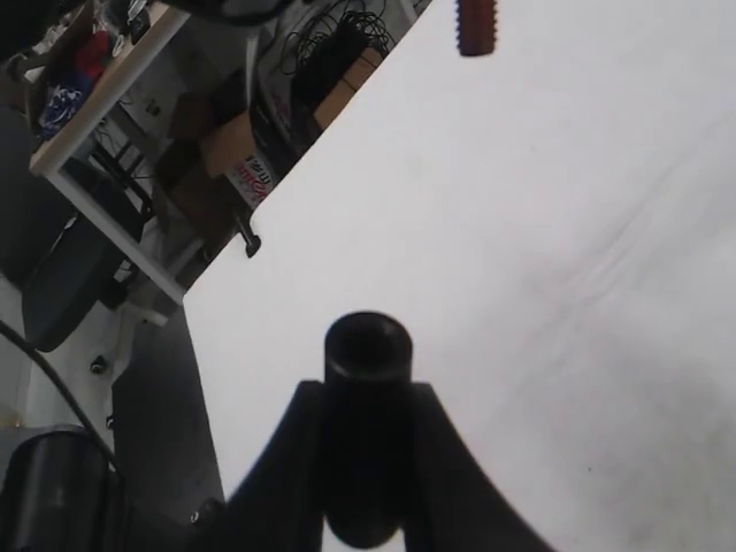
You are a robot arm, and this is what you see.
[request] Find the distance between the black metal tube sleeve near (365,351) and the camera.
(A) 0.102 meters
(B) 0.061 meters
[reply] A
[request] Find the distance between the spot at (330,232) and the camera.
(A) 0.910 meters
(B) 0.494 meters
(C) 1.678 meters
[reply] B
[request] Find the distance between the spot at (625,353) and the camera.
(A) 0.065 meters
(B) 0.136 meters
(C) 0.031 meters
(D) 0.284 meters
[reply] D
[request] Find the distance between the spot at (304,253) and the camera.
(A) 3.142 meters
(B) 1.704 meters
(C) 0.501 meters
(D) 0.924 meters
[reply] C
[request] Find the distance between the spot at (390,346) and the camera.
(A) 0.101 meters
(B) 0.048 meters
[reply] A
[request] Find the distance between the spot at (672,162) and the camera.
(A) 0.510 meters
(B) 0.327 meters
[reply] B
